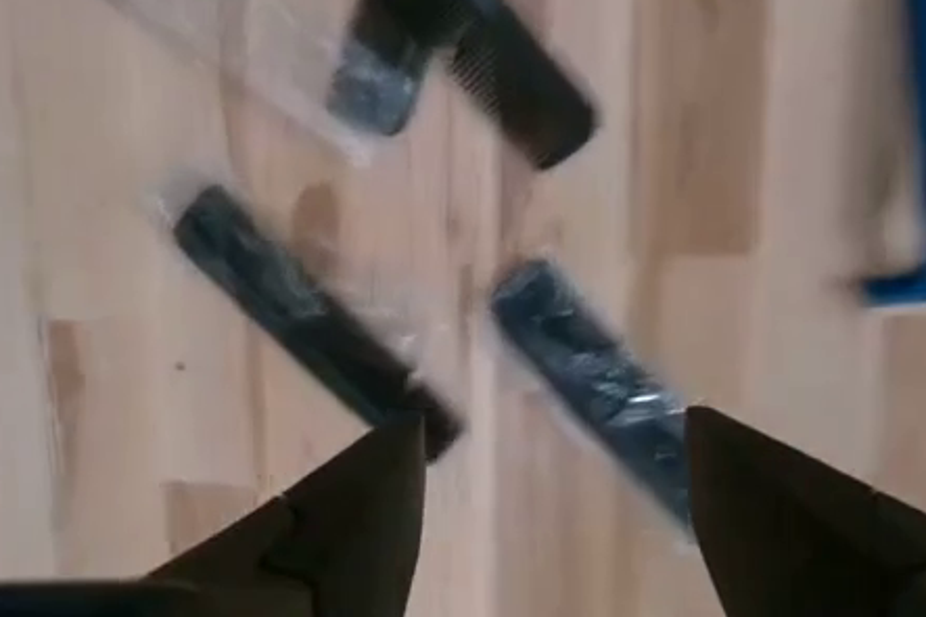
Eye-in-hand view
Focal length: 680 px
- If the camera rolled a full turn around its lens axis, which side of the image would the wrapped comb be on, right or left? Answer in JSON.
- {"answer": "right"}
- After a pan to centre the wrapped comb that goes twice as far as needed, on which side of centre does the wrapped comb end up, left or right? Answer in JSON.
- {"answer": "left"}
